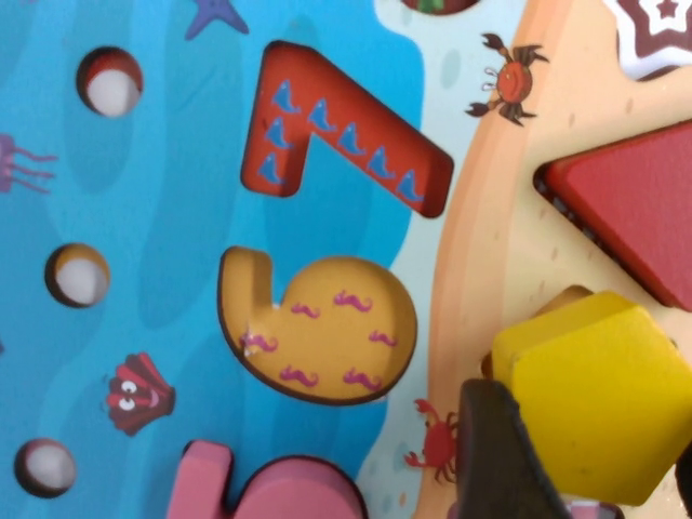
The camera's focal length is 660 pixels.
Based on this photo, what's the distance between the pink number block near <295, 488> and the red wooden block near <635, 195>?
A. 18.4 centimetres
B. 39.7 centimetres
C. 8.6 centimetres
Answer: C.
